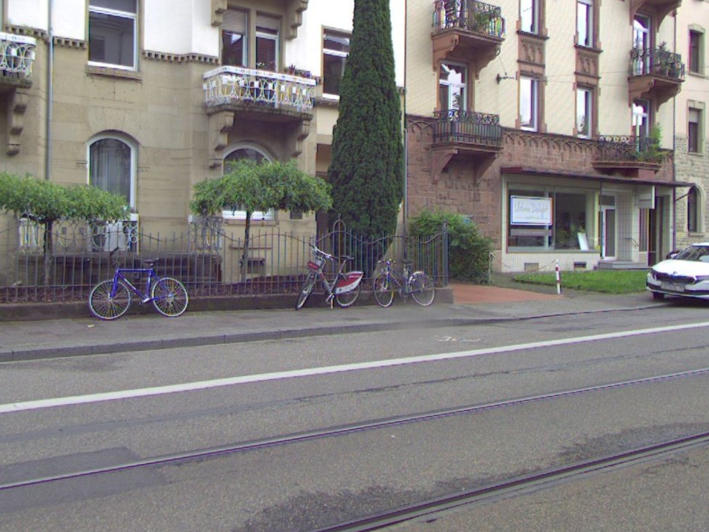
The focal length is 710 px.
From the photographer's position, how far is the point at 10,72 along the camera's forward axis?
13994 mm

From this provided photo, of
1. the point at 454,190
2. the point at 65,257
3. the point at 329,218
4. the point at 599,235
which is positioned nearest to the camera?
the point at 65,257

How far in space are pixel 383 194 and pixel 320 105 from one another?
6.52m

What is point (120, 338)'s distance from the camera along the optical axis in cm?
878

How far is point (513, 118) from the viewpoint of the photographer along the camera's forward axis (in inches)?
1070

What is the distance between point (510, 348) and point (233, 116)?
11810mm

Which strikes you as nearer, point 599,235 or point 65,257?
point 65,257

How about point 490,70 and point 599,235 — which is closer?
point 490,70

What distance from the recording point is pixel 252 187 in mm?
13760

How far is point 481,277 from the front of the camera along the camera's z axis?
20739 mm

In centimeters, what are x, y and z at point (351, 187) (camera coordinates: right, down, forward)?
(-8, -161, 1508)

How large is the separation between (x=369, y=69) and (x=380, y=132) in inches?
53.2

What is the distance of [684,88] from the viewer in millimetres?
34989

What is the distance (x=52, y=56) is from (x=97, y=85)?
1271mm

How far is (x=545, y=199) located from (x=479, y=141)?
37.7ft

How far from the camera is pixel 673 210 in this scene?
34.8 metres

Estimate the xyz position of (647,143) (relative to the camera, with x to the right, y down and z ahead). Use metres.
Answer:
(12.09, -4.99, 32.17)

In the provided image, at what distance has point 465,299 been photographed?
15617 millimetres

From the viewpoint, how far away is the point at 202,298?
1209 cm

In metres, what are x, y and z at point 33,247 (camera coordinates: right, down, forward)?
(-6.95, -0.35, 14.43)

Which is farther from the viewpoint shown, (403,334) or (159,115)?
(159,115)

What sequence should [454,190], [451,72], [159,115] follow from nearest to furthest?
[159,115], [454,190], [451,72]

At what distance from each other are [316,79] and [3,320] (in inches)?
548
